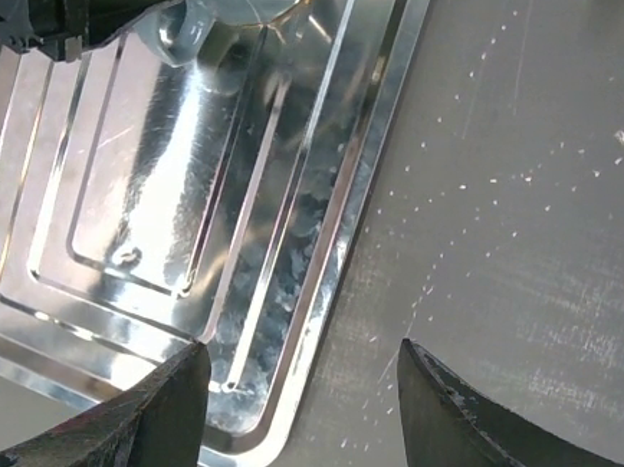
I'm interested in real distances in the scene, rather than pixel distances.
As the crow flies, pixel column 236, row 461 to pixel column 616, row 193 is 9.9in.
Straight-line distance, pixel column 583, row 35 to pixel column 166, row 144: 9.2in.
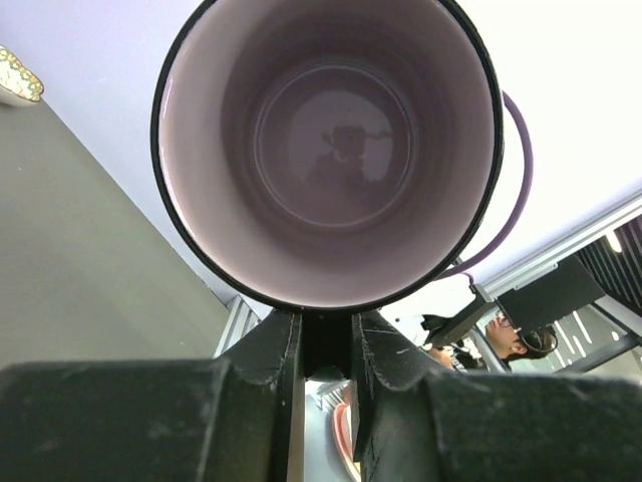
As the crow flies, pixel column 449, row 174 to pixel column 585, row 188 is 32.7in.
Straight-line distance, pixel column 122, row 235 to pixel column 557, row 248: 32.7in.
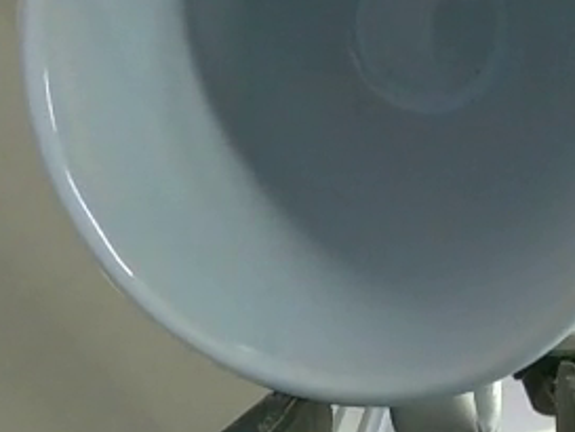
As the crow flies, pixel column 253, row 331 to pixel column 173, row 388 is 20.1in.
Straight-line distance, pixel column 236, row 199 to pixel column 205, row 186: 0.2in.
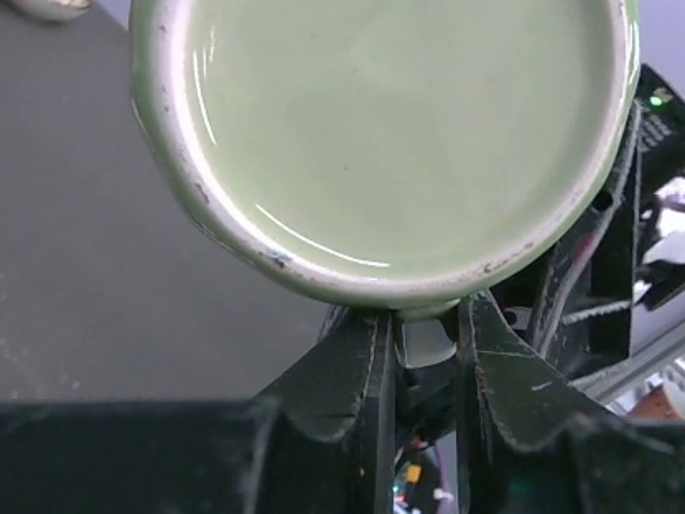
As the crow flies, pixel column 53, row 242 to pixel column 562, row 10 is 20.5in.
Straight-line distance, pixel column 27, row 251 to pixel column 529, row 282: 16.1in.
